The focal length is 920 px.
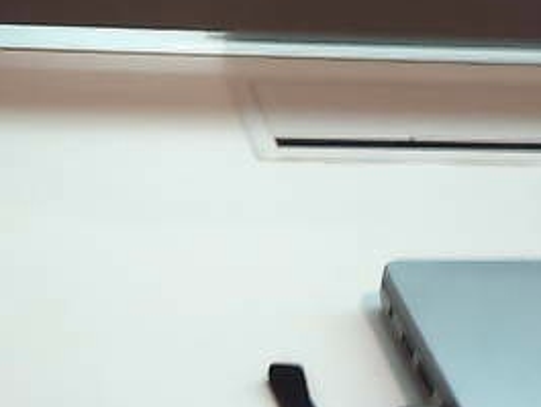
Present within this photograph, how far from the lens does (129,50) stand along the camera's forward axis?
633 mm

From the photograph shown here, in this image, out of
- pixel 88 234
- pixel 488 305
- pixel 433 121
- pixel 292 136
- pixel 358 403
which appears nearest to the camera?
pixel 358 403

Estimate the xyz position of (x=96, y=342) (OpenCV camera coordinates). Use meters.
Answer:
(-0.069, 0.055, 0.368)

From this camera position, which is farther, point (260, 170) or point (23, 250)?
point (260, 170)

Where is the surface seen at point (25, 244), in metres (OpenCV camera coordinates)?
(-0.112, 0.019, 0.419)

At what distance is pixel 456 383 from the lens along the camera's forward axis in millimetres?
343

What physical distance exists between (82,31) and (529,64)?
1.072 ft

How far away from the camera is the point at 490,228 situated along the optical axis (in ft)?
1.587

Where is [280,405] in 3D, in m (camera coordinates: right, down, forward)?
(0.003, 0.074, 0.351)

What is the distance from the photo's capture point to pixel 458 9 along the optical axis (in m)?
0.650

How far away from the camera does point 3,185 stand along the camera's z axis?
0.462 m

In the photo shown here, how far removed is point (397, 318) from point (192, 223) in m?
0.115

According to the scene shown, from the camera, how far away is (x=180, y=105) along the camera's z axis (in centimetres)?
56.7

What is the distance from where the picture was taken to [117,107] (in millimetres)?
554

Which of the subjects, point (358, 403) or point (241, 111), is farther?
point (241, 111)

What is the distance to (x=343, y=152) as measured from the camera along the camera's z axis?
0.537 metres

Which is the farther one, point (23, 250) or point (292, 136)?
point (292, 136)

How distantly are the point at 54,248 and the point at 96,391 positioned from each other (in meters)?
0.096

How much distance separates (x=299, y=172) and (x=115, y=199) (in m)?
0.106

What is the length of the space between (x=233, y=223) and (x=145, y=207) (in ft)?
0.147

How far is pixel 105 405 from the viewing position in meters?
0.338

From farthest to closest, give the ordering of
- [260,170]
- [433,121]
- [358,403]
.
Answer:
[433,121] → [260,170] → [358,403]

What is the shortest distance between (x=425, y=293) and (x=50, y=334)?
0.499ft
